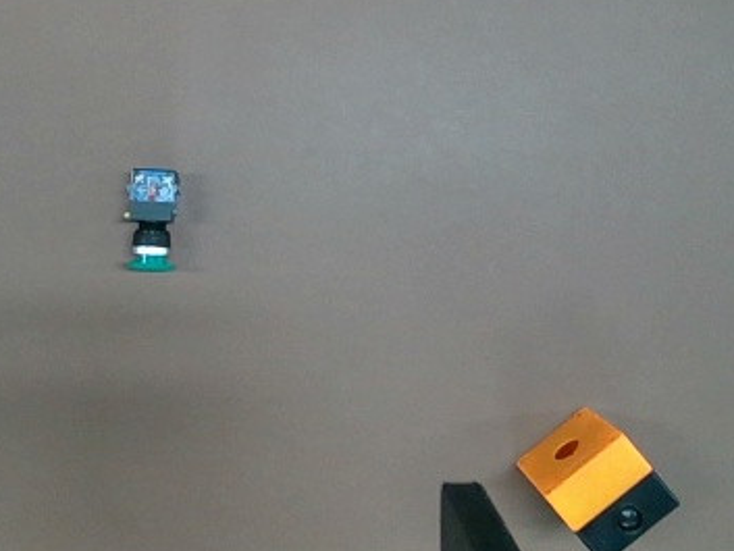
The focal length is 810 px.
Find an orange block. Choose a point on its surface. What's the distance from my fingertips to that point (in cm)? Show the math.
Where the fingertips would meet: pixel (205, 500), depth ≈ 16.4 cm
Orange block: pixel (583, 464), depth ≈ 56.5 cm
Forward = object depth − fingertip depth = 56.5 − 16.4 = 40.1 cm
Right of the fingertips ≈ 24.0 cm
Down from the fingertips ≈ 12.2 cm
Total distance = √(forward² + right² + down²) = √(40.1² + 24.0² + 12.2²) = 48.3 cm
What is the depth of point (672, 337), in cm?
62.9
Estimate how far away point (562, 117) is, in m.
0.627
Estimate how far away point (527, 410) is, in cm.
63.5
